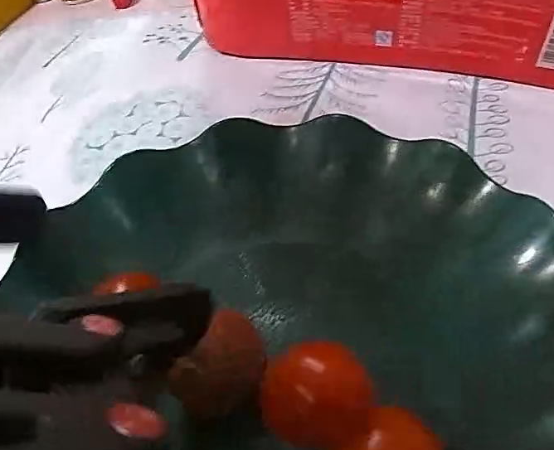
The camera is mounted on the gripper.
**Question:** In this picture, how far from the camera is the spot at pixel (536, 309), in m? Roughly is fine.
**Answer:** 0.16

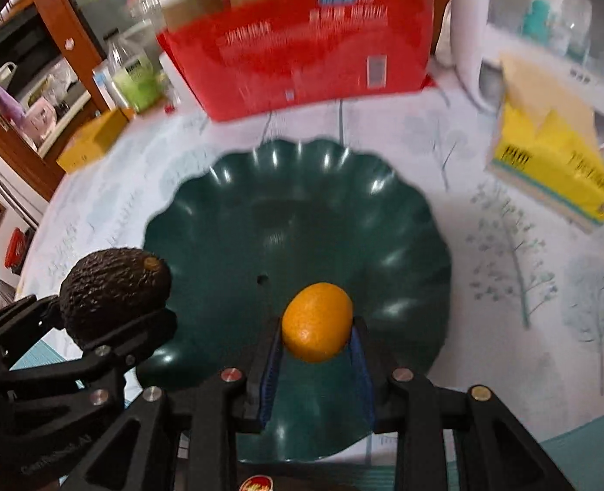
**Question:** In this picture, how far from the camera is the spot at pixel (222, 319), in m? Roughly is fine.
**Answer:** 0.18

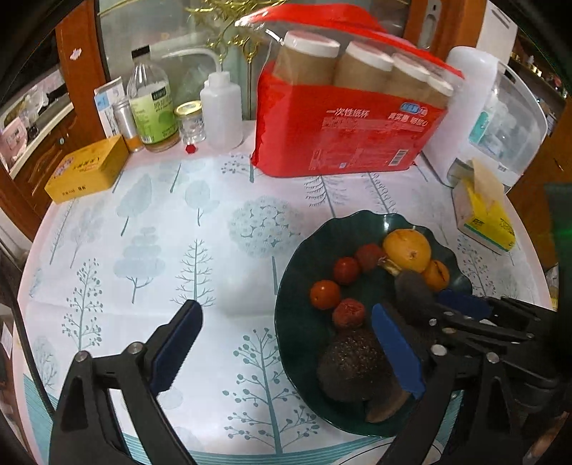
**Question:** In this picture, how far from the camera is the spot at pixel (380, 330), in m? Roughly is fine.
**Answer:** 0.09

